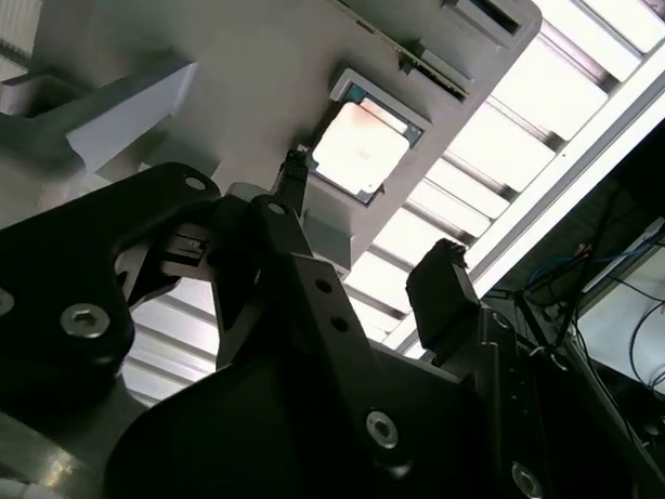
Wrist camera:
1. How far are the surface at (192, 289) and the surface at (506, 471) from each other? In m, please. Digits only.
0.284
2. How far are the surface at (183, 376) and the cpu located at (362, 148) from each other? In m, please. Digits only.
0.256
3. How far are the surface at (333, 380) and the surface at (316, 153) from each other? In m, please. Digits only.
0.187
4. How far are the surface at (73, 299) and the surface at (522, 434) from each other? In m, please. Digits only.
0.078
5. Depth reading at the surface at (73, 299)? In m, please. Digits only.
0.065
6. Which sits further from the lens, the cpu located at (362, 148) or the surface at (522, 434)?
cpu located at (362, 148)
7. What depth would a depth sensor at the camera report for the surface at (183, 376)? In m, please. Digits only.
0.369
